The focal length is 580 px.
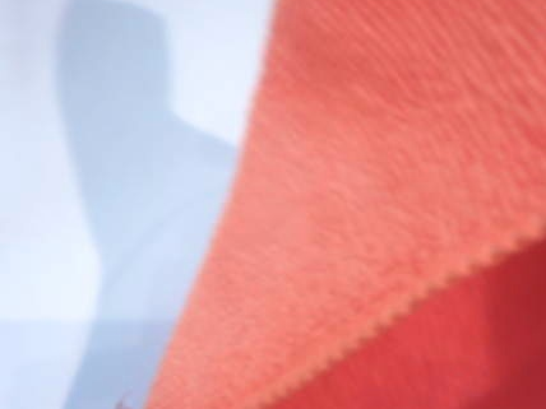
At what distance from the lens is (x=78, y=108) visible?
0.866ft

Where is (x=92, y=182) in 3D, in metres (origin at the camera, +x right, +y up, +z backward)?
(-0.077, 0.009, -0.249)

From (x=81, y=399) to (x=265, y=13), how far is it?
0.241 metres

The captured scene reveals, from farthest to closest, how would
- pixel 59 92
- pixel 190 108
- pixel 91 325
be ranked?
pixel 190 108 > pixel 59 92 > pixel 91 325

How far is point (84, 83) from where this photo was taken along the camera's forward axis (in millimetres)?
272

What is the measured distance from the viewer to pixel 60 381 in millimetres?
207

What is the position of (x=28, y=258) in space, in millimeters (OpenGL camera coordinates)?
(-93, -21, -223)

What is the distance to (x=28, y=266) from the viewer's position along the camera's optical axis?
221 mm

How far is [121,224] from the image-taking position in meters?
0.244

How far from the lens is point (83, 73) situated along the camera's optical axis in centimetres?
27.5

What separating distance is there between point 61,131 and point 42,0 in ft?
0.257

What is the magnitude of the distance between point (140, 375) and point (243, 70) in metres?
0.173

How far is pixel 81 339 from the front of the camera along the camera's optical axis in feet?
0.706

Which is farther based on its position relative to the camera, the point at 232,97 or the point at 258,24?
the point at 258,24

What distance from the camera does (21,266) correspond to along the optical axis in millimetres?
220

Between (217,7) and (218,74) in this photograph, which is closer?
(218,74)

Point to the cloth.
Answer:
(457, 161)
